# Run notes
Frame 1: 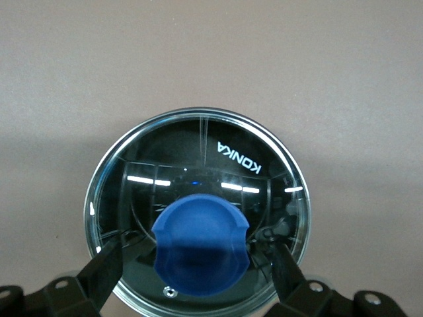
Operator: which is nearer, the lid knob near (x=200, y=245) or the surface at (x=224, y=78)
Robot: The lid knob near (x=200, y=245).
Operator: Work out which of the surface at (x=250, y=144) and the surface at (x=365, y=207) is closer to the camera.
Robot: The surface at (x=250, y=144).
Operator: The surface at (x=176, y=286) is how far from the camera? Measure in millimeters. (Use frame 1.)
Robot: 146 mm.
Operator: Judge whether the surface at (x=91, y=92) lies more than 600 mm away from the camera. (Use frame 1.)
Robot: No.
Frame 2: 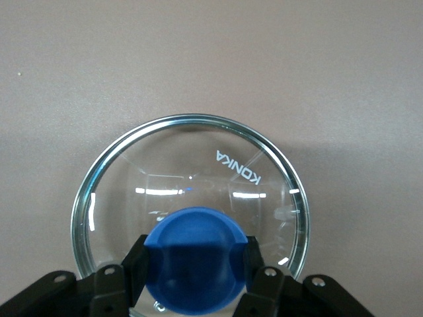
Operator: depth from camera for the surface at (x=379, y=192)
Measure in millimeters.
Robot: 239 mm.
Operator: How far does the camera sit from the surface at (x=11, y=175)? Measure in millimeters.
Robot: 209 mm.
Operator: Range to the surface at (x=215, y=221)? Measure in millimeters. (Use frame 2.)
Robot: 141 mm.
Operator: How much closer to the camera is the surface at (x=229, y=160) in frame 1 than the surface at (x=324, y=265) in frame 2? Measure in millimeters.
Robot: 43 mm.
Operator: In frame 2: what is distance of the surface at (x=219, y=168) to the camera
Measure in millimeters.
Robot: 210 mm.
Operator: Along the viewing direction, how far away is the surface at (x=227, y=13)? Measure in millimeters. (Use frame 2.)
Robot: 214 mm.
